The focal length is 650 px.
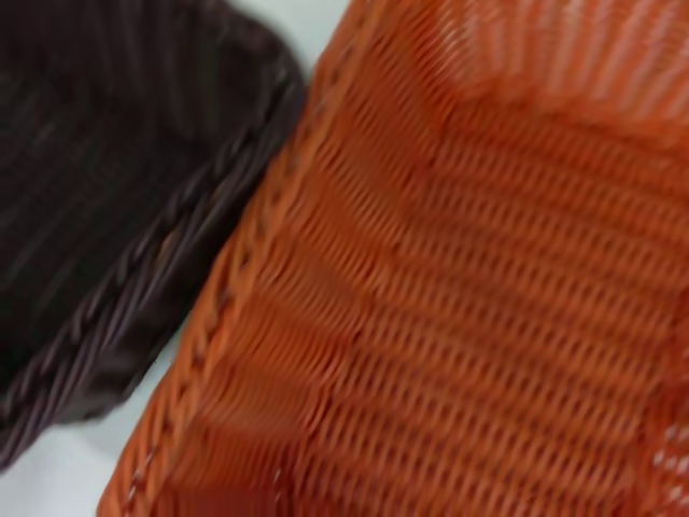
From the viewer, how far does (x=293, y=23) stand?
373 millimetres
